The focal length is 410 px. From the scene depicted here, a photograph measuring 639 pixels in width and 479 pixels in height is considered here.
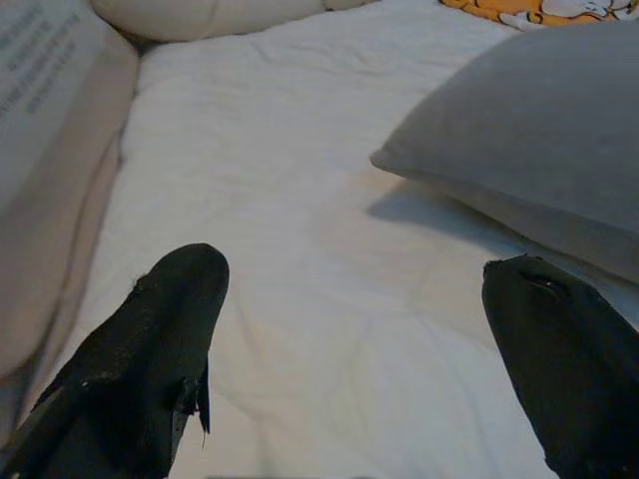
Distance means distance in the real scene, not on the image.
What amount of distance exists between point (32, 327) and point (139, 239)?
0.128m

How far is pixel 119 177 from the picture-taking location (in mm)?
523

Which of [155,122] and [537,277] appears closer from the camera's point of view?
[537,277]

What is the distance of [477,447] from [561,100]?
0.756 feet

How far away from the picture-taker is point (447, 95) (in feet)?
1.079

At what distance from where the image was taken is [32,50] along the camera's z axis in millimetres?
512

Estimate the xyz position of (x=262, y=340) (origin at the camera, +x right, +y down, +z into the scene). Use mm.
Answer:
(-45, 75, 310)

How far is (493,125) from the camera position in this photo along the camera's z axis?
0.297 metres

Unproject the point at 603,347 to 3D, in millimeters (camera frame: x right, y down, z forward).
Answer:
(44, 17, 64)

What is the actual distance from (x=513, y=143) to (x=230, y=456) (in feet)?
0.919

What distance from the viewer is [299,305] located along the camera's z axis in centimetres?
33.1

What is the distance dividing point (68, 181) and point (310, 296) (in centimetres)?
32.8

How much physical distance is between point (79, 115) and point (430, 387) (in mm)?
567

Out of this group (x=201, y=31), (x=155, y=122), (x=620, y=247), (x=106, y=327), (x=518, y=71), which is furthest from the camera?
(x=201, y=31)

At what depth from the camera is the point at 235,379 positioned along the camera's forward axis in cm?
28.8

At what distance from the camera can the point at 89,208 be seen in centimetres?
45.8

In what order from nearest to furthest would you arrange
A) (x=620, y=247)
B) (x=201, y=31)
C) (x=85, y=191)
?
(x=620, y=247)
(x=85, y=191)
(x=201, y=31)

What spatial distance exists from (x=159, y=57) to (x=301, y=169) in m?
0.598

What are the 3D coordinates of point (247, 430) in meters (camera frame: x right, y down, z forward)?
(-0.048, 0.121, 0.261)

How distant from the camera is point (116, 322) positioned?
0.068 m

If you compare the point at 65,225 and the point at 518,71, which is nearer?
the point at 518,71

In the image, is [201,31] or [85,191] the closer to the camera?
[85,191]

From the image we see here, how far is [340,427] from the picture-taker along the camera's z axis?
0.838ft
